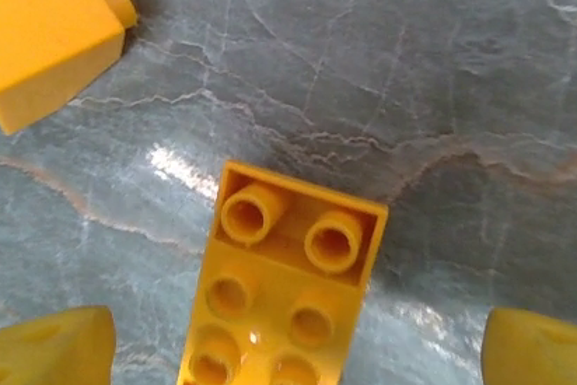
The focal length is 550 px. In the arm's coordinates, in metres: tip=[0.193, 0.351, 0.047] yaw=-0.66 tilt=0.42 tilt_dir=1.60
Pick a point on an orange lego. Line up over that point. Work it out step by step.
Orange lego: pixel (14, 2)
Going straight down, the gripper lands at: (309, 319)
Gap right in the picture ≈ -0.057 m
Gap up in the picture ≈ 0.057 m
Picture right, in the arm's axes = (cos(yaw), sin(yaw)) = (cos(-0.66), sin(-0.66)) = (0.790, -0.613)
Picture up, in the arm's axes = (-sin(yaw), cos(yaw)) = (0.613, 0.790)
Move = gap right * picture right + gap up * picture up = -0.057 * (0.790, -0.613) + 0.057 * (0.613, 0.790) = (-0.010, 0.080) m
New position = tip + move = (0.193, 0.351) + (-0.010, 0.080) = (0.183, 0.431) m
Distance to move = sqrt((-0.010)^2 + 0.080^2) = 0.081 m
Lined up already (within 0.02 m)? 0.081 >= 0.02, so no
